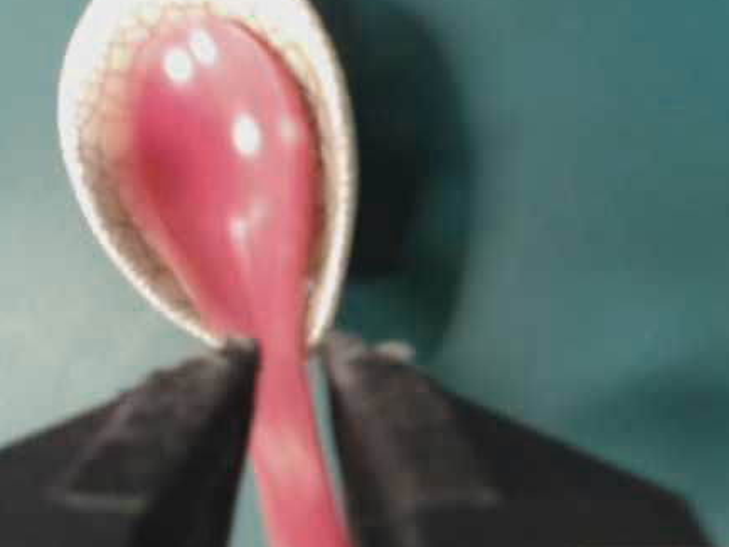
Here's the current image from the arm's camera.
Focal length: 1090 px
**What's the camera's distance to the spot at x=91, y=167?**
About 23.2 cm.

**Give the depth of the spot at x=457, y=192 relative to the camera.**
About 23.1 cm.

**Camera distance of the spot at x=603, y=292?**
About 21.8 cm.

**Using depth, how far is the spot at x=457, y=192 from the spot at x=91, y=167?**
About 7.8 cm.

**Guess how far the spot at x=313, y=517 is from the lens.**
About 19.8 cm.

